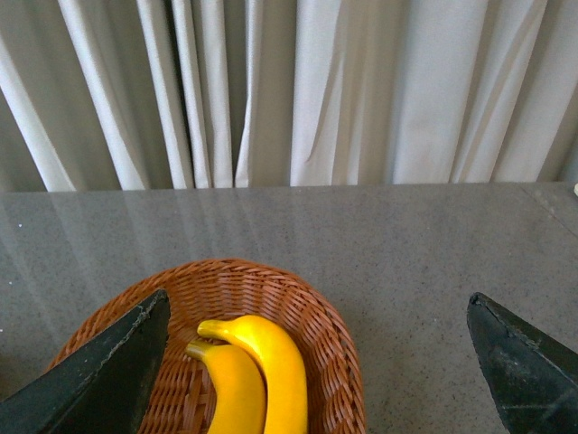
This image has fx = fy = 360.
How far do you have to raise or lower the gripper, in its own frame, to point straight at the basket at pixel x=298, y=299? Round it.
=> 17 centimeters down.
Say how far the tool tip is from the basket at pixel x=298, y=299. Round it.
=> 25 centimeters.
